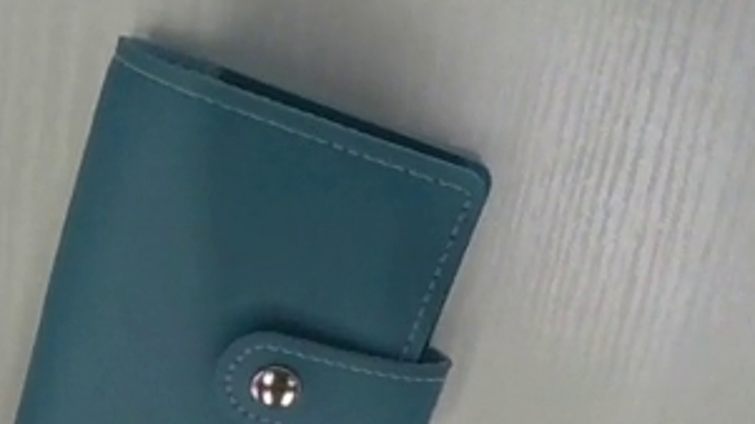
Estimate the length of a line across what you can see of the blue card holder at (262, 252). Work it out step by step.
True span ≈ 8.2 cm
Edge pixels: (53, 273), (442, 382)
Span in the image = √((442 - 53)² + (382 - 273)²) = 404 px
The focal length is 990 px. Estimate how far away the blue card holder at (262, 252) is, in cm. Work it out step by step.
Depth = focal length · true span / span in the image = 990 · 8.2 / 404 = 20.1 cm
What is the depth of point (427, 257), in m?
0.194
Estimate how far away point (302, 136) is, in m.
0.183
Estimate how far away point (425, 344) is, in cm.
20.5
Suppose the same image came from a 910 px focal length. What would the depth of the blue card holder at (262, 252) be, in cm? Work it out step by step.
Depth = focal length · true span / span in the image = 910 · 8.2 / 404 = 18.5 cm
